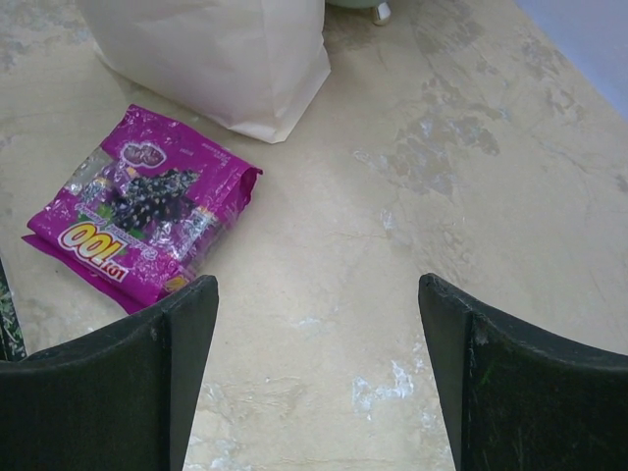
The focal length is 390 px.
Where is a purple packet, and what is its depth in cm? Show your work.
Position in the image: (138, 216)
Edge pixels: (89, 283), (195, 131)
Size in pixels = √((195 - 89)² + (283 - 131)²) = 185 px
Physical size ≈ 16.1 cm
Distance = focal length · physical size / size in pixels = 390 · 16.1 / 185 = 33.9 cm
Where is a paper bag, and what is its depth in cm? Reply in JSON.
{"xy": [245, 63], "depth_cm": 31.9}
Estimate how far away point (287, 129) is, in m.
0.430
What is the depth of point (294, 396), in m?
0.338
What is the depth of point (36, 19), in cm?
47.1
